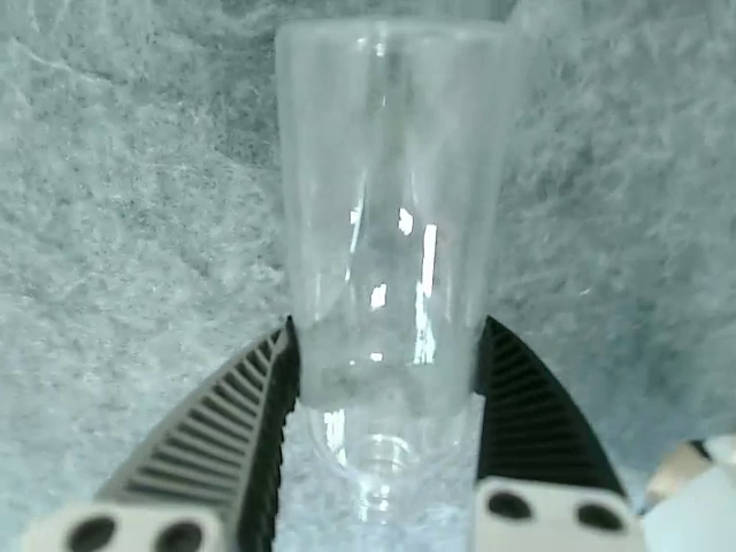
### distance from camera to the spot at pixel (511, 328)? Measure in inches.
Somewhere near 7.4 inches.

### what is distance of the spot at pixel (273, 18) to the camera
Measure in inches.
It's 6.0 inches away.

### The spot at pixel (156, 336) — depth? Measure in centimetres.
19.6 centimetres.

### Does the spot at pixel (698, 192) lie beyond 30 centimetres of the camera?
No

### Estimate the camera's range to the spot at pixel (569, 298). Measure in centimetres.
Close to 18.2 centimetres.

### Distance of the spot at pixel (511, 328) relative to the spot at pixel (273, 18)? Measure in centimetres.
roughly 12.9 centimetres

